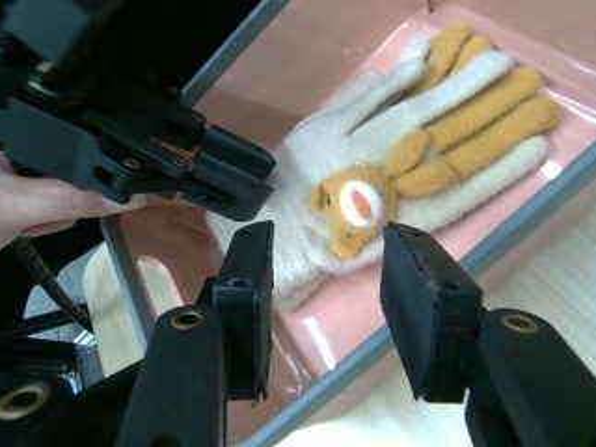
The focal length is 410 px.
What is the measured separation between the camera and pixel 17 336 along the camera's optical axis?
115.0 centimetres

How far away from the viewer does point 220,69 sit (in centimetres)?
24.6

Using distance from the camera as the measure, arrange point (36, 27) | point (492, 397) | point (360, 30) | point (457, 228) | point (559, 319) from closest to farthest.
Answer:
point (492, 397) → point (36, 27) → point (559, 319) → point (457, 228) → point (360, 30)

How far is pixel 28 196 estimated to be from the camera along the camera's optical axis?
0.174 metres

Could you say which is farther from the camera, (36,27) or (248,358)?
(36,27)

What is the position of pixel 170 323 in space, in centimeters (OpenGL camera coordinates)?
(-2.1, -1.7, -6.7)

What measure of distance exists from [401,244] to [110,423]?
6.7 centimetres

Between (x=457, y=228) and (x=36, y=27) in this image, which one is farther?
(x=457, y=228)

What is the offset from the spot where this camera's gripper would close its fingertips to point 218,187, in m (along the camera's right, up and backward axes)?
(-0.044, 0.024, -0.080)

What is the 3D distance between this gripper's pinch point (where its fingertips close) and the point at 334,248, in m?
0.108

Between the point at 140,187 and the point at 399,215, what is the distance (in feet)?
0.422

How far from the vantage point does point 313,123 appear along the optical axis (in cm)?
24.1

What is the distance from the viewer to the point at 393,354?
7.00 inches

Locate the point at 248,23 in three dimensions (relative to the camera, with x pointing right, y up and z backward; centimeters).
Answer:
(-2.9, 11.8, -23.7)

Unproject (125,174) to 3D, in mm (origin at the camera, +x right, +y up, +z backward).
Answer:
(-69, 20, -160)

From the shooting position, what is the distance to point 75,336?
1225mm

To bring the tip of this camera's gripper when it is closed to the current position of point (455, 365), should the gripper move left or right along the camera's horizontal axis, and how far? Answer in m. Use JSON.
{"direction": "right", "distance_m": 0.023}

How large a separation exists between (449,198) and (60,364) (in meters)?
1.295

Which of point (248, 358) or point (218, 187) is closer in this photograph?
point (248, 358)

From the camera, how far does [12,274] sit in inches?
48.54

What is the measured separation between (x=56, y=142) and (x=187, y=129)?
0.236ft

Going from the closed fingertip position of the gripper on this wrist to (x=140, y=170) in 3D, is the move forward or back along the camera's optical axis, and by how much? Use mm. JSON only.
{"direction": "forward", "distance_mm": 52}

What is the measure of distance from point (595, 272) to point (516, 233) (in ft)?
0.293

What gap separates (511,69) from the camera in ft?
0.705

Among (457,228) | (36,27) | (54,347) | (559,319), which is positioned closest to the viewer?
(36,27)

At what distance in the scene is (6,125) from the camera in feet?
0.497

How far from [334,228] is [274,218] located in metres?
0.037
